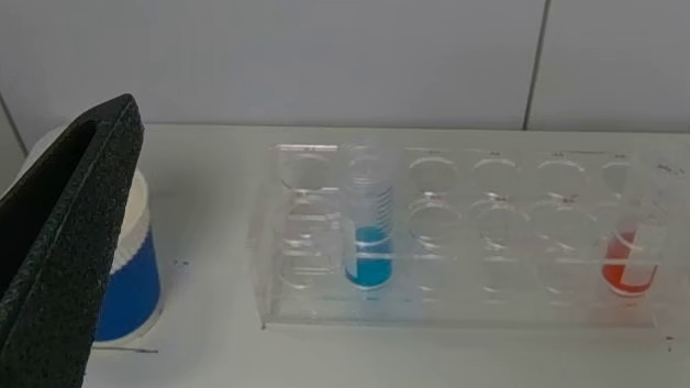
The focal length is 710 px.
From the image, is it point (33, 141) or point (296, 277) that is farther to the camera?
point (33, 141)

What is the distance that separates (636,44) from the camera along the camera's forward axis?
1.589 ft

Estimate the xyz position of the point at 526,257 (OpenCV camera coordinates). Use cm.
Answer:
(11.3, 3.9, 44.2)

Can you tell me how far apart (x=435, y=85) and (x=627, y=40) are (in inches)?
5.43

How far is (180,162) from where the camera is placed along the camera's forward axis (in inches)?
21.44

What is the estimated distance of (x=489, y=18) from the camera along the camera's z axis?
18.56 inches

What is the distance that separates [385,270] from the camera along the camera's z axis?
1.442 feet

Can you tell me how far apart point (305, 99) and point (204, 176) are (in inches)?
3.72

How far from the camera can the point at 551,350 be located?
1.386ft

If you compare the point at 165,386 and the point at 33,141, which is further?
the point at 33,141

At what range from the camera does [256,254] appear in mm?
439

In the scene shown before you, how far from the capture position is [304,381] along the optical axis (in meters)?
0.415

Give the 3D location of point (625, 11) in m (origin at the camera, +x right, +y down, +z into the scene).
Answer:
(0.190, -0.123, 0.464)

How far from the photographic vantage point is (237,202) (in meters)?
0.513

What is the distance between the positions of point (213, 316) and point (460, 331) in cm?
15.2

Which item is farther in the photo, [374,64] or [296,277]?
[374,64]
